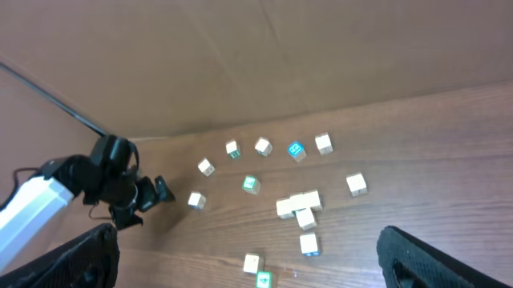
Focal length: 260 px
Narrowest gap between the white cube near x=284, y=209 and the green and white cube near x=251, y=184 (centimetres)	7.6 cm
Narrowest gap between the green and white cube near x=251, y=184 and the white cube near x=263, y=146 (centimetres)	6.6 cm
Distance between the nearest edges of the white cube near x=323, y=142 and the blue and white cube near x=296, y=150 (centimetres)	3.0 cm
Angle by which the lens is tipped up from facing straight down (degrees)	43°
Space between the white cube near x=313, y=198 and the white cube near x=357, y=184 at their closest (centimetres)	5.8 cm
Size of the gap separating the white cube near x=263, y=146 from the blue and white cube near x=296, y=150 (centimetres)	5.9 cm
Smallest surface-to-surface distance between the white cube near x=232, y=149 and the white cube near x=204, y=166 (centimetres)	5.5 cm
